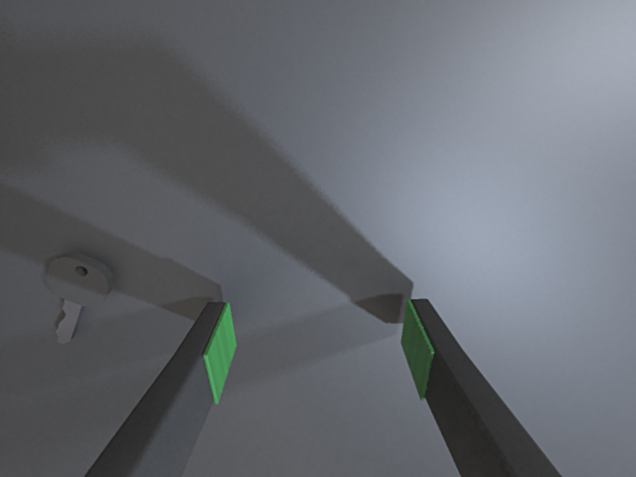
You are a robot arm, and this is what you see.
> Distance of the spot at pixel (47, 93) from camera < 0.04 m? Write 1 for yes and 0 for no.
0
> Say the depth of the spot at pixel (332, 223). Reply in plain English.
Roughly 0.095 m from the viewpoint.
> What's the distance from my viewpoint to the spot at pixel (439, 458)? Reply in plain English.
Close to 0.158 m.
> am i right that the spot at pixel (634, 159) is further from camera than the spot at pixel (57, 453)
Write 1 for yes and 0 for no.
0
